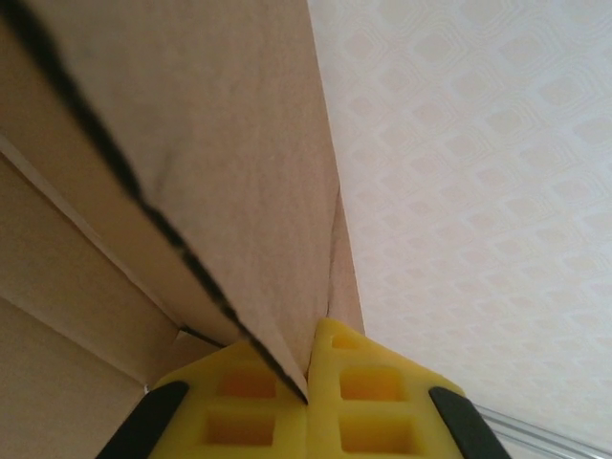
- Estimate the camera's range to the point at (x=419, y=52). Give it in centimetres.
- That's 34.0 centimetres.
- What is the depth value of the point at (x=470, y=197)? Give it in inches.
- Maybe 16.5 inches.
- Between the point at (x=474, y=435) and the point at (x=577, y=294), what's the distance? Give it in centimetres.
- I'd say 49.3 centimetres.
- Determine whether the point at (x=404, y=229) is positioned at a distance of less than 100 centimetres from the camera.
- Yes.
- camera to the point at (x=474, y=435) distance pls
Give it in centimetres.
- It's 5.3 centimetres away.
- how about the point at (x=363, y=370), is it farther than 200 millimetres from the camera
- No.
